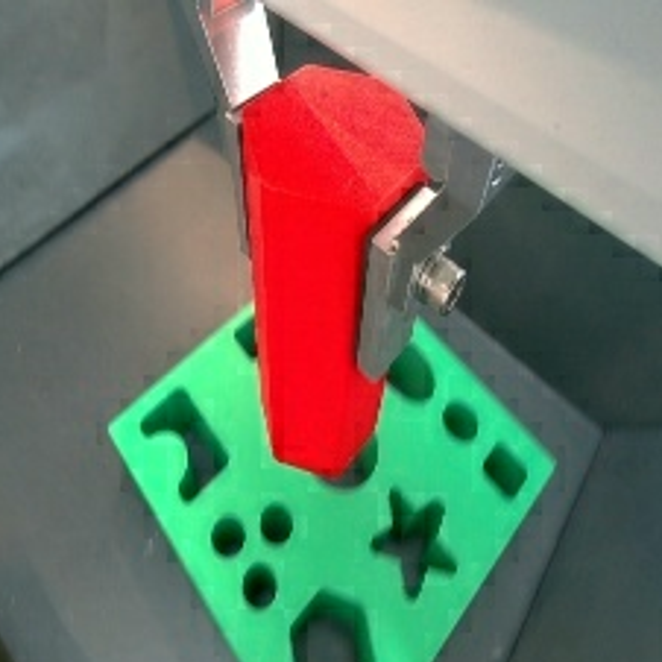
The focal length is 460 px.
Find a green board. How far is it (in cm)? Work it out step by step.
Location: (276, 555)
Edges: (211, 612), (475, 381)
Size in pixels = sqrt((475 - 211)^2 + (612 - 381)^2) = 351 px
True size: about 23.0 cm
Distance = focal length * true size / size in pixels = 460 * 23.0 / 351 = 30.1 cm
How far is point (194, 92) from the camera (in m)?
0.541
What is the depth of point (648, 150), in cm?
5.8
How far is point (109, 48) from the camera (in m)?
0.487
